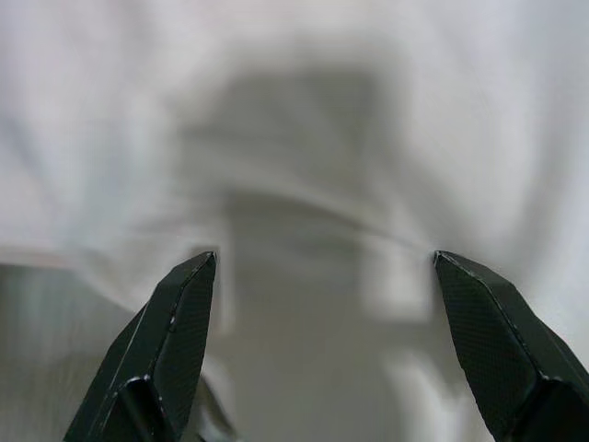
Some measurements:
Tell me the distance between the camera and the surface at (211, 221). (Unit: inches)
4.6
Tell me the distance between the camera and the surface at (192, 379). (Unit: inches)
3.3
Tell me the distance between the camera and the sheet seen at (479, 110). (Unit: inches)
3.9
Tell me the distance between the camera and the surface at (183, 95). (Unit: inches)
4.3
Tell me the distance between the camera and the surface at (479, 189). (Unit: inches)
4.1
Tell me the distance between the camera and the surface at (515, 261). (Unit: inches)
4.1
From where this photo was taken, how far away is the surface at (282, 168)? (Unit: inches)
4.3
